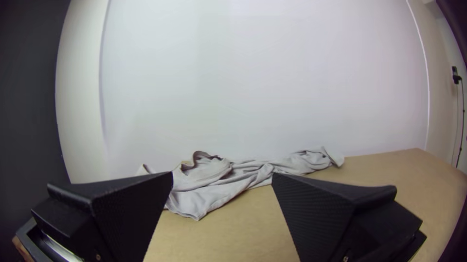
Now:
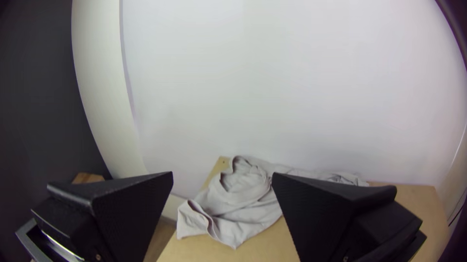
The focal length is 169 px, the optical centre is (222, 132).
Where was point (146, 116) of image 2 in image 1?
[114, 127]
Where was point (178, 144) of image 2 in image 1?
[142, 152]
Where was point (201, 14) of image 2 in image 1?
[163, 33]
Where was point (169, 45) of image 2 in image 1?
[138, 59]
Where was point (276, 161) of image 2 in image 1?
[237, 151]
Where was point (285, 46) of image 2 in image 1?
[227, 46]
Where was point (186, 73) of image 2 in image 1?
[150, 80]
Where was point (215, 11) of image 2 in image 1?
[174, 29]
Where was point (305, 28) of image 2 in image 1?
[241, 30]
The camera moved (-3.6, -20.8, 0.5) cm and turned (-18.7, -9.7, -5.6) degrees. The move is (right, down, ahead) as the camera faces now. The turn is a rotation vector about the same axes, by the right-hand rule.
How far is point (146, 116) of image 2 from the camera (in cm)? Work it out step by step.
In image 1: (114, 127)
Lens distortion: too large to triangulate
Depth by eye ≈ 65.6 cm
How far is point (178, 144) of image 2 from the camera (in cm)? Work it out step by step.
In image 1: (142, 152)
Lens distortion: too large to triangulate
Depth by eye ≈ 66.6 cm
